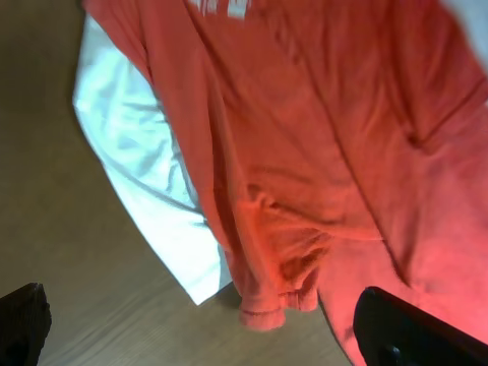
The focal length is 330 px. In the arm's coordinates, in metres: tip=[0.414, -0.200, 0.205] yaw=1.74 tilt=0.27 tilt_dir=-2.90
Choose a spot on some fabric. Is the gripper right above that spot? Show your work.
Fabric: pixel (126, 128)
Where the gripper would land: (207, 187)
Offset right in the image ≈ -0.072 m
Offset up in the image ≈ 0.050 m
Image right, in the arm's axes = (cos(yaw), sin(yaw)) = (cos(1.74), sin(1.74)) = (-0.168, 0.986)
Image up, in the arm's axes = (-sin(yaw), cos(yaw)) = (-0.986, -0.168)
Move = offset right × image right + offset up × image up = -0.072 × (-0.168, 0.986) + 0.050 × (-0.986, -0.168) = (-0.037, -0.079) m
Target = tip + move = (0.414, -0.200) + (-0.037, -0.079) = (0.377, -0.279) m
Length of the move = √((-0.037)² + (-0.079)²) = 0.087 m
Lined up (within 0.02 m)? 0.087 ≥ 0.02, so no
